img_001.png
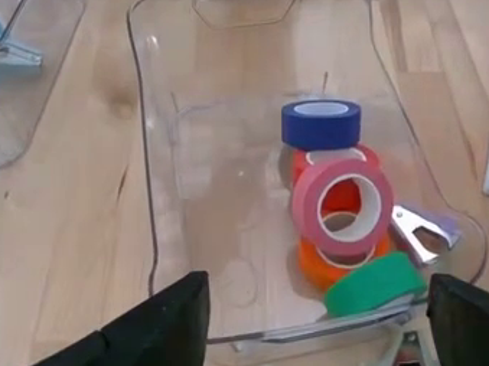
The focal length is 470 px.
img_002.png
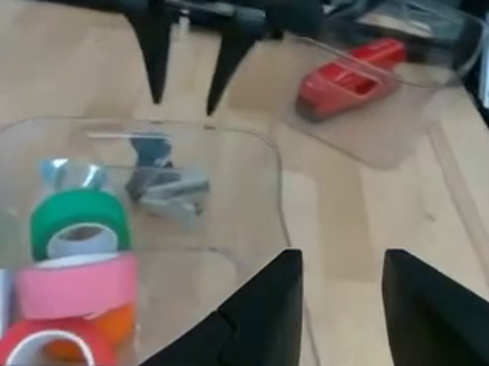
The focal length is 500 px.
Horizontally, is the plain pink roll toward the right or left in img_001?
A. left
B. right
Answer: B
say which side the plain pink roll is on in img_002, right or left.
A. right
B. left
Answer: B
